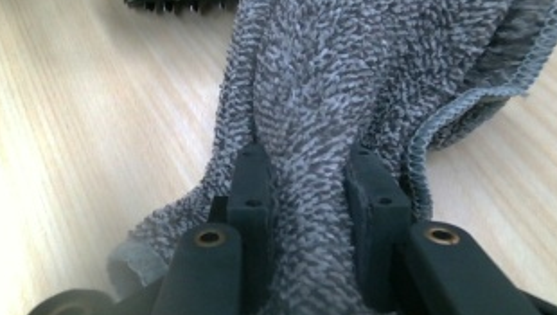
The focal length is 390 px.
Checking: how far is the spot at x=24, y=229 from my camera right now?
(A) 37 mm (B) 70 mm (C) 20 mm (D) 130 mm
(D) 130 mm
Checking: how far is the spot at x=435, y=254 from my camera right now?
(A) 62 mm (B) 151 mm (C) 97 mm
(A) 62 mm
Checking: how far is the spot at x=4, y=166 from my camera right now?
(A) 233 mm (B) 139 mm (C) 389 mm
(B) 139 mm
